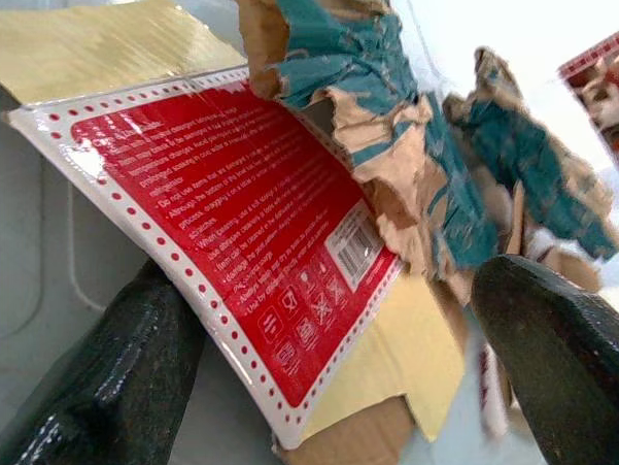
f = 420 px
In this image, which is closer: the red printed packet at (253, 227) or point (147, 445)?
1: point (147, 445)
2: the red printed packet at (253, 227)
1
From where the camera sits, does point (110, 135) lie nearer than point (448, 153)?
1: No
2: Yes
2
How much farther than point (276, 337) is point (415, 444) from the camera?
1: 8 centimetres
2: 14 centimetres
3: 4 centimetres
4: 26 centimetres
3
Identify whichever of point (132, 297) and point (503, 66) lies farther from the camera.
1: point (132, 297)
2: point (503, 66)
2
What's the as-the-crow-flies distance from point (110, 135) to point (415, 444)?
1: 12 centimetres
2: 23 centimetres
1
I need the actual distance from point (132, 297) to the red printed packet at (253, 227), not the on-screen one.
1: 1 centimetre
2: 3 centimetres
3: 2 centimetres
2
